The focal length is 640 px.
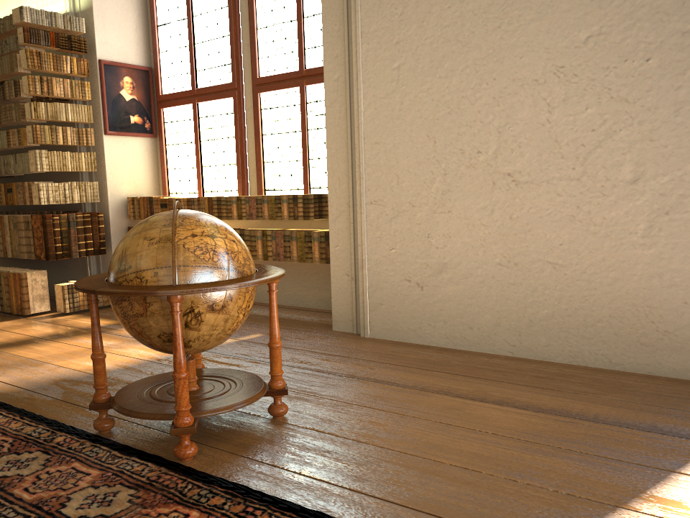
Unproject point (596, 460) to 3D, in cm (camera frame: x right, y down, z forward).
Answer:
(135, 108, 340)

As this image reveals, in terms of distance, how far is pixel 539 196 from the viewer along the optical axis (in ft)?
17.2

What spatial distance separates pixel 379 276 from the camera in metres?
6.23

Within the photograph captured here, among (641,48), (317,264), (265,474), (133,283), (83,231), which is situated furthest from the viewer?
(83,231)

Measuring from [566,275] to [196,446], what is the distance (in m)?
3.22

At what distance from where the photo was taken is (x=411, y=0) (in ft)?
18.8

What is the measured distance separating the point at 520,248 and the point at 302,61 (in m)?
3.76

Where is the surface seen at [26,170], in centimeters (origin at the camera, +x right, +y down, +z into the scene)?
(-415, -116, 831)

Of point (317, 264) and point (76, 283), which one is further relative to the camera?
point (317, 264)

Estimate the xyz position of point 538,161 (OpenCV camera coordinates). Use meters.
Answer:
(1.57, -0.79, 5.21)

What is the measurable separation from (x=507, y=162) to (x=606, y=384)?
1940 mm

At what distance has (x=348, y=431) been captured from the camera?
3916 millimetres

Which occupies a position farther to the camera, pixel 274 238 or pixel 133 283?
pixel 274 238

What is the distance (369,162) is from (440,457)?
337 cm

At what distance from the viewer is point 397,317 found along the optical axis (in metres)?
6.16

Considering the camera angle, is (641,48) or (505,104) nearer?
(641,48)

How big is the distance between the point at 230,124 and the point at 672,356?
19.8 ft

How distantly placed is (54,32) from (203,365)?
5.73 meters

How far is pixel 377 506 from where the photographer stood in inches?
117

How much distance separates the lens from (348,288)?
6.58 meters

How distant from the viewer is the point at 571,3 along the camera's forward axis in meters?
4.95

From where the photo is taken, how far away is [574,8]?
4936 millimetres

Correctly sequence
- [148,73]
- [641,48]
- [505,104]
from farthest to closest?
[148,73]
[505,104]
[641,48]
